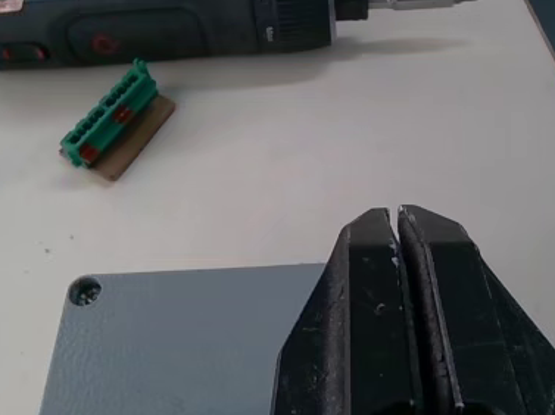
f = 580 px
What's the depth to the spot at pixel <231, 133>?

9.3 inches

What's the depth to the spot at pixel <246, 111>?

9.6 inches

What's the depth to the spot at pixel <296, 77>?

9.8 inches

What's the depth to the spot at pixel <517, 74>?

9.2 inches

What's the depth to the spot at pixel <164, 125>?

9.6 inches

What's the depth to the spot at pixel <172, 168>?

9.1 inches

